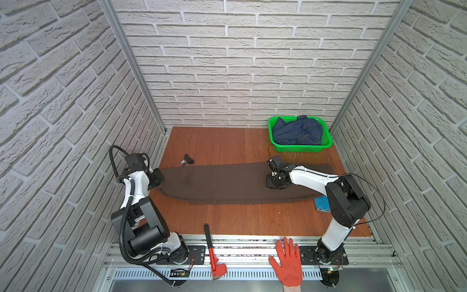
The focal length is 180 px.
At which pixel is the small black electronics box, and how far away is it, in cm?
(174, 272), 73.8 cm
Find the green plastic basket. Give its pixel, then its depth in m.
(327, 141), 1.103 m
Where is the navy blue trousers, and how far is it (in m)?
(305, 131), 1.143 m
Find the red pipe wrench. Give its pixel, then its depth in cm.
(218, 268), 71.0 cm
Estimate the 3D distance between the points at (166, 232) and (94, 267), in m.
0.497
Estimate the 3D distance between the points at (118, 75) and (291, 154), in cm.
100.7
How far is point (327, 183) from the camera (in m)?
0.529
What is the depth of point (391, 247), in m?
0.791
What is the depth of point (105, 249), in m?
0.735
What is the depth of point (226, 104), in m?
1.124
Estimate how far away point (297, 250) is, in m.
0.763
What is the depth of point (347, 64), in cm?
93.5
